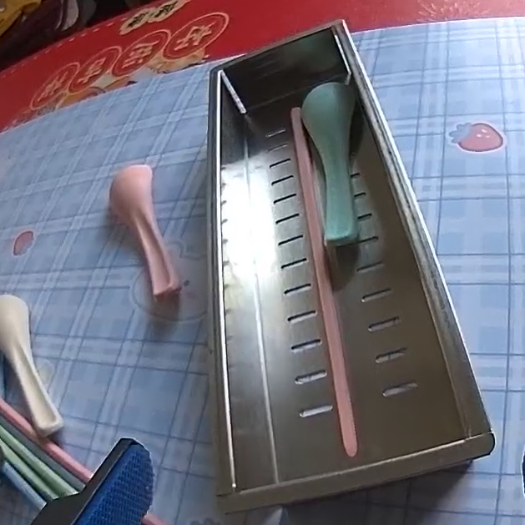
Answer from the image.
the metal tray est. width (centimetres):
9.4
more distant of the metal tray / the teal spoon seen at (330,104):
teal spoon
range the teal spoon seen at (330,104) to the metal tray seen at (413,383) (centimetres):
17.5
